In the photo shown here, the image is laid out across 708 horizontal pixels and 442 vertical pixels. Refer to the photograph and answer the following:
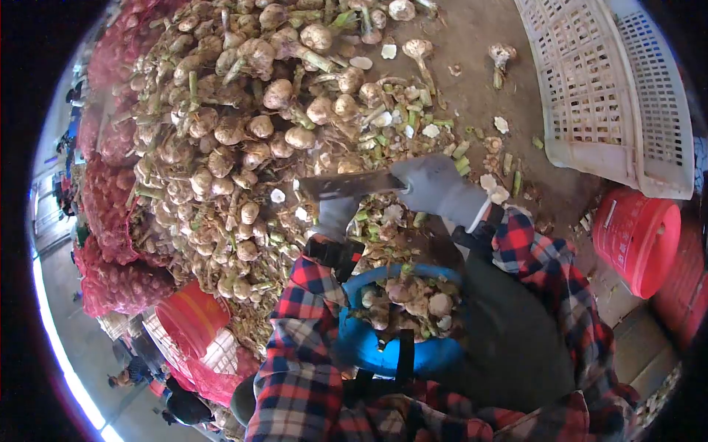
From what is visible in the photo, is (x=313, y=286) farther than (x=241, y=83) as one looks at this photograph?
No

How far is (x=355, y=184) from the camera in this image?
27.1 cm

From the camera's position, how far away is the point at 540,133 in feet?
1.241

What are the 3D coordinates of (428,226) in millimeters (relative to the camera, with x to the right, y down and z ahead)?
(117, 9, 482)

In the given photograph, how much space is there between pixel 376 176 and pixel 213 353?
3.233 feet

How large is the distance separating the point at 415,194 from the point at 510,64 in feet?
1.370

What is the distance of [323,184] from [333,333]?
0.220 metres

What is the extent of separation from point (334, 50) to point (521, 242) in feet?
1.640

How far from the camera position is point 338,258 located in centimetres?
33.4

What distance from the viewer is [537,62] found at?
31.4 centimetres

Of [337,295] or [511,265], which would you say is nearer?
[511,265]

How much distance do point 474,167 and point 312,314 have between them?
1.324 ft

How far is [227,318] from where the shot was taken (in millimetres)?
705

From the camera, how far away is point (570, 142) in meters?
0.284

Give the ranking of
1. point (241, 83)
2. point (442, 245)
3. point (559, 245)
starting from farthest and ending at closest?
point (442, 245), point (241, 83), point (559, 245)

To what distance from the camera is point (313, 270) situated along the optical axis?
0.290m

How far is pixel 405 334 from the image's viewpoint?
1.438 ft

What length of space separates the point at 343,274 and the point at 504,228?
0.244 metres

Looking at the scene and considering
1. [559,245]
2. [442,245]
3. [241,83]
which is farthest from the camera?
[442,245]

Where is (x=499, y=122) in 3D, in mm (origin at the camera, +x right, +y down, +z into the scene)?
(257, -207, 383)

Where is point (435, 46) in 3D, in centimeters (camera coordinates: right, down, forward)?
(13.1, -37.9, 36.4)

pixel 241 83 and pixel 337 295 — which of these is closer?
pixel 337 295

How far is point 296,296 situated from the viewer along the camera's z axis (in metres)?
0.280
